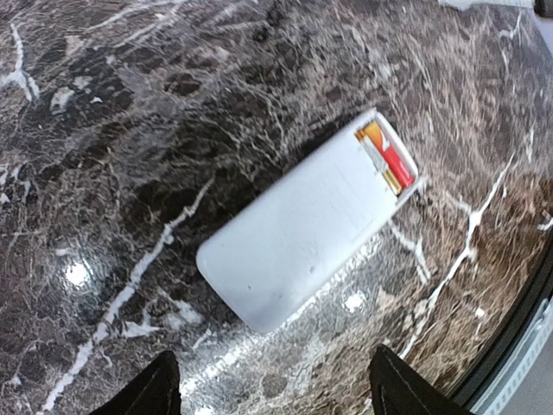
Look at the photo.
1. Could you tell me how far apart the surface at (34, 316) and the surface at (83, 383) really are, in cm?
Around 4.6 cm.
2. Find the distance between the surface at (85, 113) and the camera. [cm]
Around 13.1 cm.
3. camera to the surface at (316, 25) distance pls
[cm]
Around 16.7 cm.
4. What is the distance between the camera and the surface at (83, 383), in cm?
Around 12.3 cm.
